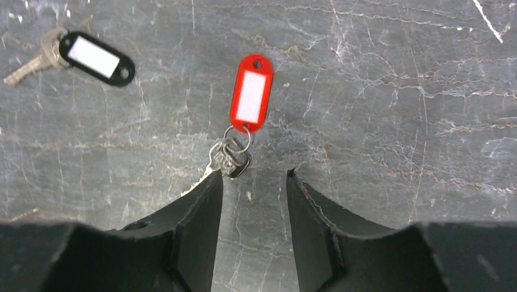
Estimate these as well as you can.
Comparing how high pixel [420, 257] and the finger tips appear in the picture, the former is lower.
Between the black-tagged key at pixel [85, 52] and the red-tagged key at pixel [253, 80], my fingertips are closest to the red-tagged key.
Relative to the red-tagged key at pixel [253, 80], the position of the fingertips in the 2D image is lower.
